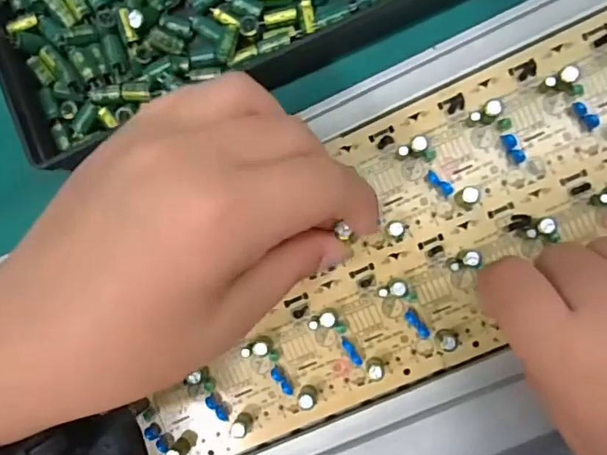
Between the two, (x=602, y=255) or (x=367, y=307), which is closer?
(x=602, y=255)

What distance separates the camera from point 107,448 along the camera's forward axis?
185mm

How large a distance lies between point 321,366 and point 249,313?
0.092m

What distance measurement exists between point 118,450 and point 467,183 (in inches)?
7.36

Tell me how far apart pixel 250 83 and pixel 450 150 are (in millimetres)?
113

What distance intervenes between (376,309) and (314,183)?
0.375 ft

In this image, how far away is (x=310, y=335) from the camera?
0.258 meters

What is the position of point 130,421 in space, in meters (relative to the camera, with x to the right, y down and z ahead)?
(-0.066, 0.075, 0.199)

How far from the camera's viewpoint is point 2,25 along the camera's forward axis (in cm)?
24.1

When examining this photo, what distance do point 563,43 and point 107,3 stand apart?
0.206 meters

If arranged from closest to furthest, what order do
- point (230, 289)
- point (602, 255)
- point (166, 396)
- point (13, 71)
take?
1. point (230, 289)
2. point (602, 255)
3. point (13, 71)
4. point (166, 396)

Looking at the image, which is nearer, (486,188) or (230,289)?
(230,289)

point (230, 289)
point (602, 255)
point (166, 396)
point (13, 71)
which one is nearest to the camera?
point (230, 289)

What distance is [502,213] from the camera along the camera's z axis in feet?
0.829

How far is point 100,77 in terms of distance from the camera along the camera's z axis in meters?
0.238

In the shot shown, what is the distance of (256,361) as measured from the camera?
0.854 ft

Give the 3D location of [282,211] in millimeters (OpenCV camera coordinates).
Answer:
(-6, -4, 153)

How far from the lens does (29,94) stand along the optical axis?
23.9 cm

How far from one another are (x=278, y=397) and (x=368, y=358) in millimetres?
48

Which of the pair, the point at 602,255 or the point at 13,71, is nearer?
the point at 602,255

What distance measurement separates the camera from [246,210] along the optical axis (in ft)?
0.482

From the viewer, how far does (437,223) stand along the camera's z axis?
256 mm

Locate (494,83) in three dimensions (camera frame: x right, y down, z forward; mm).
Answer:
(88, -65, 256)
